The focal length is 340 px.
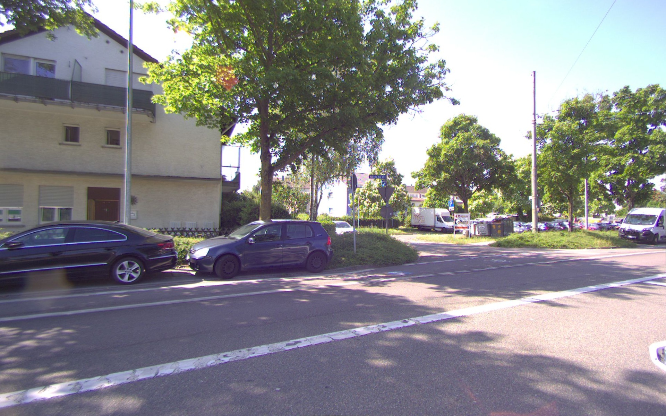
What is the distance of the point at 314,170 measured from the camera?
68.4 feet

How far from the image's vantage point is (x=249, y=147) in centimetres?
1560

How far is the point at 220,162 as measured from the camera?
18.6 meters

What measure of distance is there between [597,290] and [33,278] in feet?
37.3

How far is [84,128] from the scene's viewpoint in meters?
15.7

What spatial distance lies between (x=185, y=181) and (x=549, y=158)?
72.5 ft

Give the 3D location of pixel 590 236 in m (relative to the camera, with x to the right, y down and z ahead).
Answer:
(15.47, 1.55, 20.76)

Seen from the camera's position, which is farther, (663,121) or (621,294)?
(663,121)

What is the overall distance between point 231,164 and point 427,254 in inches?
460

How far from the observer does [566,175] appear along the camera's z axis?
72.6 feet

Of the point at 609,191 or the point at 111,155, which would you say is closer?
the point at 111,155

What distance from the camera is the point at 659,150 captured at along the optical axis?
2455 centimetres

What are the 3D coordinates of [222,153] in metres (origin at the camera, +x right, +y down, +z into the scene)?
(-6.30, -3.05, 19.07)

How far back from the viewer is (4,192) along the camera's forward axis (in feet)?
48.2

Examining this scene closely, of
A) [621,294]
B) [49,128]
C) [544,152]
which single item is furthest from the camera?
[544,152]

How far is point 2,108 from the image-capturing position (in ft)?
48.0

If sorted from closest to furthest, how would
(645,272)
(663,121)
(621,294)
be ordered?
(621,294)
(645,272)
(663,121)

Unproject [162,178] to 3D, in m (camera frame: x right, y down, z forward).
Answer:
(-8.50, -1.52, 16.79)

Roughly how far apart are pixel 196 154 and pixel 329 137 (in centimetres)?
819

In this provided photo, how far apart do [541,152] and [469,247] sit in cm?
919

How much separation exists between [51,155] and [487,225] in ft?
103

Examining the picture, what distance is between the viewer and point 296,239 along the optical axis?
9785 millimetres

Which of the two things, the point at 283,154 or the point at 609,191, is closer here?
the point at 283,154
